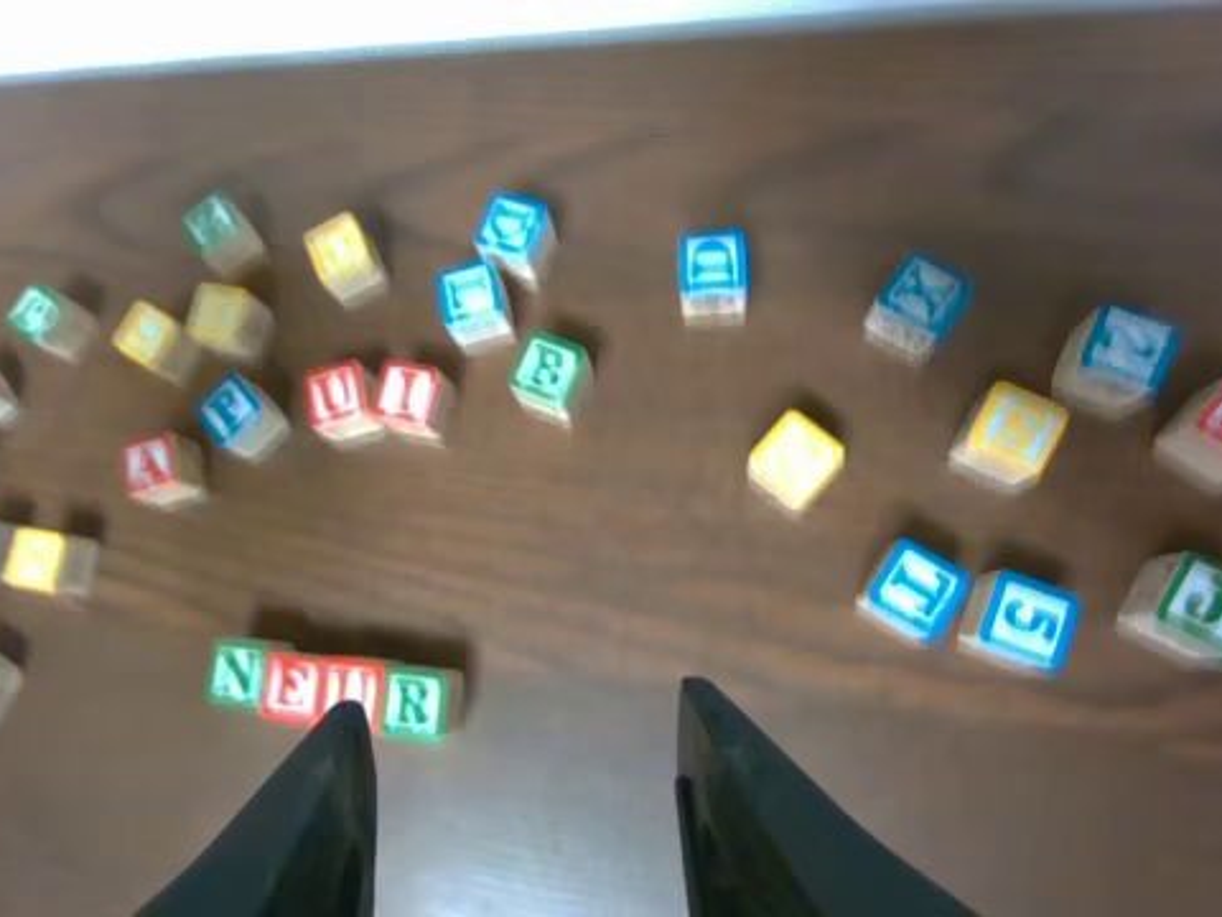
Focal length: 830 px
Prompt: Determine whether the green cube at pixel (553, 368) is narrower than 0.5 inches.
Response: no

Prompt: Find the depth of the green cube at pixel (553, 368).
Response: 15.5 inches

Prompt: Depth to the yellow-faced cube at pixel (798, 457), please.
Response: 14.0 inches

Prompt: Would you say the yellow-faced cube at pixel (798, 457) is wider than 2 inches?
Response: no

